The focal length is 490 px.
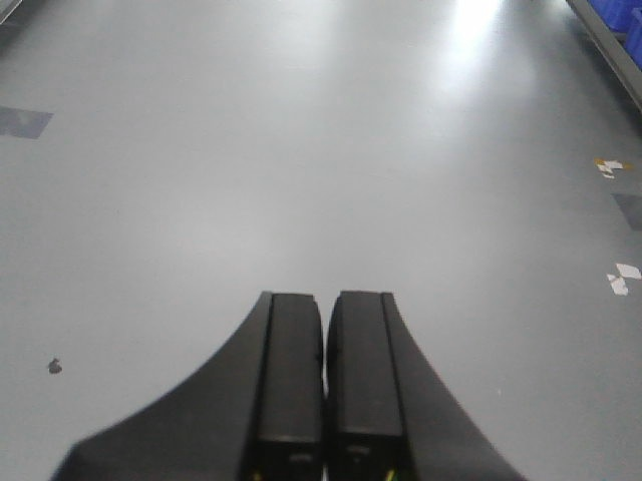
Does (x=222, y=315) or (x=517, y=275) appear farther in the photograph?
(x=517, y=275)

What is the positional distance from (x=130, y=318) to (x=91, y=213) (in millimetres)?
369

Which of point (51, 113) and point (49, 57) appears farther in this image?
point (49, 57)

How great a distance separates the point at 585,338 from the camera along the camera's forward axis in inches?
51.85

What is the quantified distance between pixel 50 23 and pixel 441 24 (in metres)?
1.782

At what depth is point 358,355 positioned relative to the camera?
0.104 metres

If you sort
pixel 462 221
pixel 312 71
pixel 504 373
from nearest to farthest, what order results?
pixel 504 373
pixel 462 221
pixel 312 71

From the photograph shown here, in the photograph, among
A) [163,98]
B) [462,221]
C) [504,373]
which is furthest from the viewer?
[163,98]

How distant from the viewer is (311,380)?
99 millimetres

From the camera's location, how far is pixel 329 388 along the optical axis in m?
0.097

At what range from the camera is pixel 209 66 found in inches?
77.25

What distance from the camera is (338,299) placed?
0.130 meters

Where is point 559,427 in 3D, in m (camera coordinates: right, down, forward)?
(0.566, 0.476, 1.139)

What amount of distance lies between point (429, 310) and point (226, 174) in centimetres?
73.4

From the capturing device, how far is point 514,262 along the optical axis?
4.809 feet

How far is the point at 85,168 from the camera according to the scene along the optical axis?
149.5 cm

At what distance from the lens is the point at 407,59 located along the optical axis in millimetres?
2205

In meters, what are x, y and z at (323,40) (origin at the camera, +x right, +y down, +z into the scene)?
(0.058, -0.801, 2.228)

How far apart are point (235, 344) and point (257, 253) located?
1259mm

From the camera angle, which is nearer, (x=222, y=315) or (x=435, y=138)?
(x=222, y=315)

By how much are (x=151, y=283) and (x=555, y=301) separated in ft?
3.570

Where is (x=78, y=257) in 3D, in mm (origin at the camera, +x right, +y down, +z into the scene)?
(-593, 98, 1277)

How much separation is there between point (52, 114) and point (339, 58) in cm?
114.7
